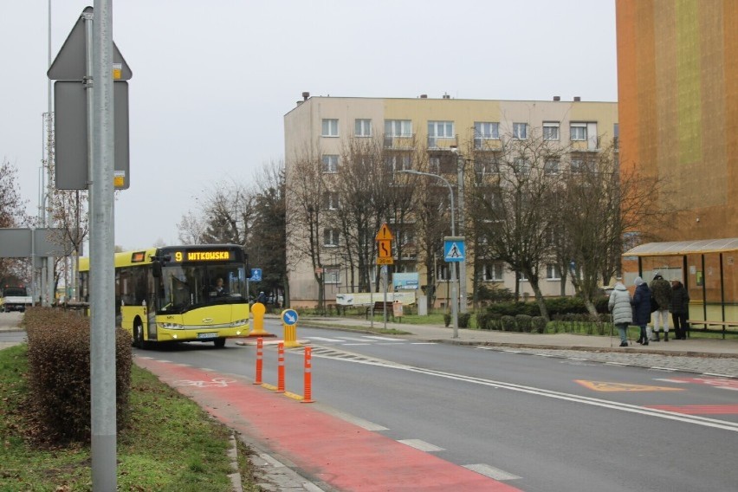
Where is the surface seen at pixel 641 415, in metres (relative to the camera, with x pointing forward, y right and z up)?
(12.40, 3.62, -2.25)

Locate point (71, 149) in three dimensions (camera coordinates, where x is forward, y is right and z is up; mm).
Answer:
(6195, -1976, 641)

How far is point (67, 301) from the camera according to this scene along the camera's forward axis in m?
36.0

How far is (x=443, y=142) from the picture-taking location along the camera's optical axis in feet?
262

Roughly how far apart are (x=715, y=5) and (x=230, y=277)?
1954 centimetres

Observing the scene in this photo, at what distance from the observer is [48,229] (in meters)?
37.1

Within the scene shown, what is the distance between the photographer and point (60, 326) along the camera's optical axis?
1055 cm

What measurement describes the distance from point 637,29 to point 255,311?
19.3 metres

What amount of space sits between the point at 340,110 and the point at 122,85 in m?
71.5

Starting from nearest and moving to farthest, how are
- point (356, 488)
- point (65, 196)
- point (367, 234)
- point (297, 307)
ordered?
point (356, 488) < point (65, 196) < point (367, 234) < point (297, 307)

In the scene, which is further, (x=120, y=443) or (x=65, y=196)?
(x=65, y=196)

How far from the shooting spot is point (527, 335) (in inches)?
1257

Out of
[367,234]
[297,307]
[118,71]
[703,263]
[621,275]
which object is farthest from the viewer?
[297,307]

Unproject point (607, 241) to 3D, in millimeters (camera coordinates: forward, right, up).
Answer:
(37656, 9633, 192)

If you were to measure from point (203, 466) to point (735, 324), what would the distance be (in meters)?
20.7

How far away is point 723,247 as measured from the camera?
26.4 meters

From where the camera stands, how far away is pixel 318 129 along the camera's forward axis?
76.5m

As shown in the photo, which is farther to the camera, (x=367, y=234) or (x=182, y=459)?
(x=367, y=234)

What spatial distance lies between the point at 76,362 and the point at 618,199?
103ft

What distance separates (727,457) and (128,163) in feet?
21.6

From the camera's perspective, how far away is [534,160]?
4091 cm

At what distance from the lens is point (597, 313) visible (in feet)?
127

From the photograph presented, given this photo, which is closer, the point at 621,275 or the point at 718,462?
the point at 718,462
